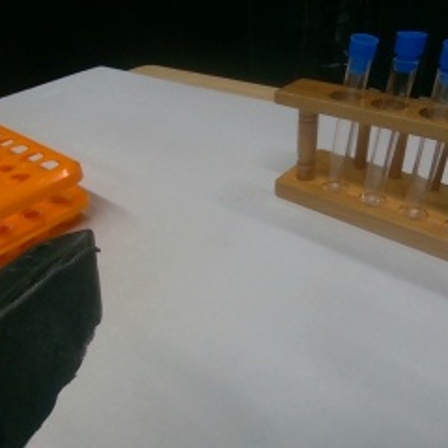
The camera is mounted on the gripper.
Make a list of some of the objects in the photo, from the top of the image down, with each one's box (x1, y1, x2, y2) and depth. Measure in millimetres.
test tube with blue cap: [360, 30, 427, 205]; 226 mm
test tube with blue cap: [325, 34, 379, 192]; 235 mm

